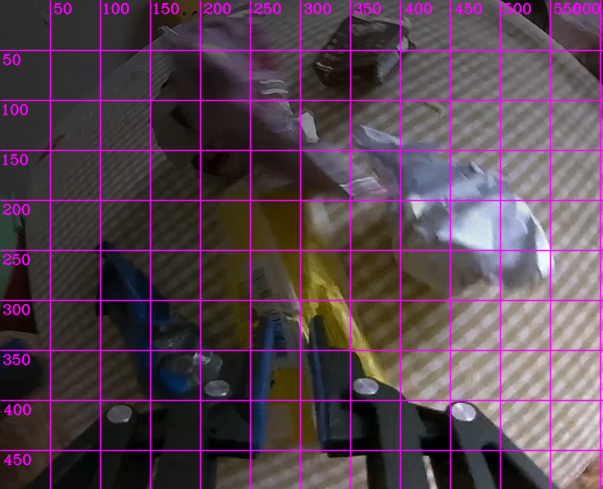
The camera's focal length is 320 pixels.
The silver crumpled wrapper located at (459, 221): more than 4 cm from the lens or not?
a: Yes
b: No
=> a: Yes
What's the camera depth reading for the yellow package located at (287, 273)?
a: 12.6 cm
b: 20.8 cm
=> a: 12.6 cm
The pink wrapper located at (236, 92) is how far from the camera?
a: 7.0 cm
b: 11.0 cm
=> b: 11.0 cm
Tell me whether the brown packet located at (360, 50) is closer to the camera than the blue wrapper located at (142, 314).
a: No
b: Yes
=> a: No
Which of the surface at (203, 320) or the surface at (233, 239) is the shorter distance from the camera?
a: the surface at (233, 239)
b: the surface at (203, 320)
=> a: the surface at (233, 239)
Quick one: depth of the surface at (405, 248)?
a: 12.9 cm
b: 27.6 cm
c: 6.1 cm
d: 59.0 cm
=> a: 12.9 cm
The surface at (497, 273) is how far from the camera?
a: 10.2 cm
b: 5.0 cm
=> a: 10.2 cm
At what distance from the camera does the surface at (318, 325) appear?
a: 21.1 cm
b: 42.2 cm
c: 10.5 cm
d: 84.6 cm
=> c: 10.5 cm
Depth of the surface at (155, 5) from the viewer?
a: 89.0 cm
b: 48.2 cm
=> b: 48.2 cm
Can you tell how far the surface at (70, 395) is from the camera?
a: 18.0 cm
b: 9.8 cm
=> a: 18.0 cm
